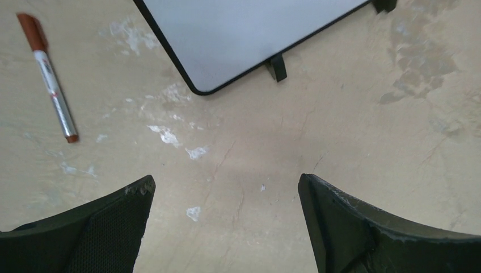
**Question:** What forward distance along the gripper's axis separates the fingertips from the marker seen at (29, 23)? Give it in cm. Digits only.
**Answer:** 17.7

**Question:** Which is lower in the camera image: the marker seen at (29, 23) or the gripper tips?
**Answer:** The gripper tips

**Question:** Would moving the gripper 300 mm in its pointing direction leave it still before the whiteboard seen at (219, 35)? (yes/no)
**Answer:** No

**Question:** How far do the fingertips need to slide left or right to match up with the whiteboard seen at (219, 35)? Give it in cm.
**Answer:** 1.3 left

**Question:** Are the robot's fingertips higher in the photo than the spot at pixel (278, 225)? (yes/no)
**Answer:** Yes

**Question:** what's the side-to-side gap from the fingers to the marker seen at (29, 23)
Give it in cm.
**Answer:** 21.6 left

